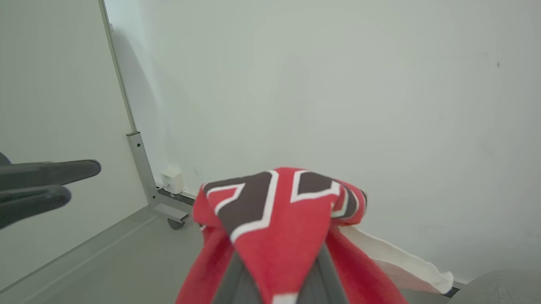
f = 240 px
Can you tell me whether the spot at [376, 181] or the spot at [137, 158] is closer to the camera?
the spot at [376, 181]
which one closer to camera, the spot at [504, 246] or the spot at [170, 167]?
the spot at [504, 246]
depth of the spot at [350, 62]
A rough figure will do.
547 mm
